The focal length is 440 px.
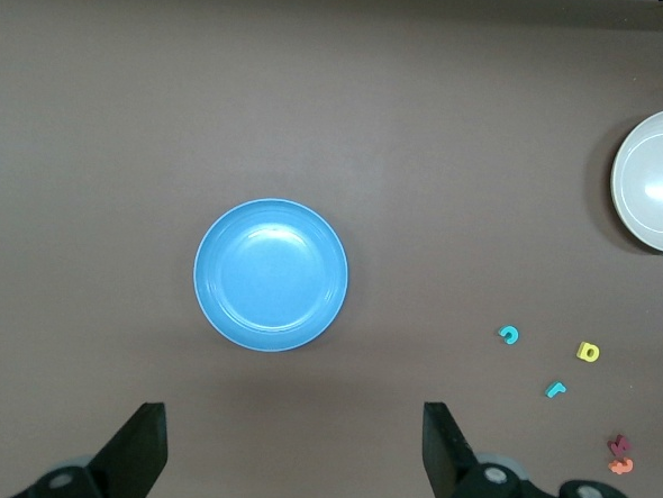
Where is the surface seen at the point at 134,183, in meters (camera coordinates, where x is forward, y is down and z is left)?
(0.568, -0.086, 0.260)

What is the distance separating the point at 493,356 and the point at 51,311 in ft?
1.967

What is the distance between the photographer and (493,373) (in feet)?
1.986

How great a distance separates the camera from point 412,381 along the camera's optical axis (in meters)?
0.598

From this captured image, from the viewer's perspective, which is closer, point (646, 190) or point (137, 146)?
point (137, 146)

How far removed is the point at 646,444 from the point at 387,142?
0.564m

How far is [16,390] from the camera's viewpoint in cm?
56.3

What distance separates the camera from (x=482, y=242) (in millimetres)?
600

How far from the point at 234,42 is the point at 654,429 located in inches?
31.29

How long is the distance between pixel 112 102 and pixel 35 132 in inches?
4.24

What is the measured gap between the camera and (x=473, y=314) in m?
0.602

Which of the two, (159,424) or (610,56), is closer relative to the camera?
(159,424)

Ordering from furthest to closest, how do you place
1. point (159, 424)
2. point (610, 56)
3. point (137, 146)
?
point (610, 56) > point (137, 146) > point (159, 424)

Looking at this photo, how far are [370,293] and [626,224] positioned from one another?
0.362 metres

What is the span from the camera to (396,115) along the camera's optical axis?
23.18 inches

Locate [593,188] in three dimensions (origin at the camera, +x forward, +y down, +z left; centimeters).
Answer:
(60.9, -8.5, -36.6)

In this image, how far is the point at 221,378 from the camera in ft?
1.905

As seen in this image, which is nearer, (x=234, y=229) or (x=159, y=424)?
(x=159, y=424)

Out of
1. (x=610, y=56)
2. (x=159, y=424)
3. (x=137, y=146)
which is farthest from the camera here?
(x=610, y=56)

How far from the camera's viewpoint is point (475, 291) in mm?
601

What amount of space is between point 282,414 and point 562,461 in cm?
40.0

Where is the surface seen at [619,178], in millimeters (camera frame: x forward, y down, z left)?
(601, -98, -397)

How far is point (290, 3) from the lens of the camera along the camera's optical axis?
576 mm
